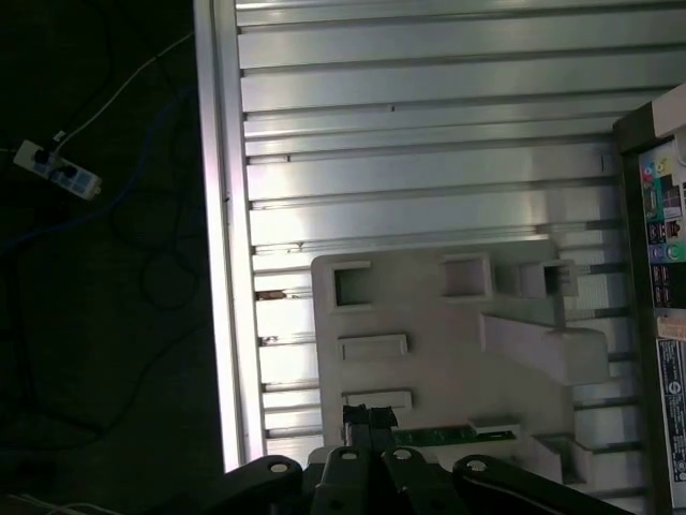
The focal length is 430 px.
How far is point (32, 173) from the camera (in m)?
1.161
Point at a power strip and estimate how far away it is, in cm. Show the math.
Pixel: (75, 179)
Endpoints: (18, 150), (99, 191)
Size in pixels = √((99 - 18)² + (191 - 150)²) = 91 px
Real size ≈ 23.4 cm
Depth = focal length · real size / size in pixels = 430 · 23.4 / 91 = 110.6 cm
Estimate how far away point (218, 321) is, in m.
0.366
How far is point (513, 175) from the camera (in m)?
0.378
